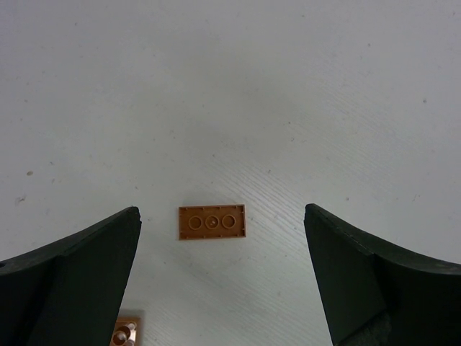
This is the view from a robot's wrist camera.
- Along the gripper's pointing direction, how far is the fingertip plane from the brown-orange lego at pixel (x=209, y=221)?
- 61 millimetres
- How much lateral travel brings the tool tip in line with the brown-orange lego at pixel (x=209, y=221)?
- left: 16 millimetres
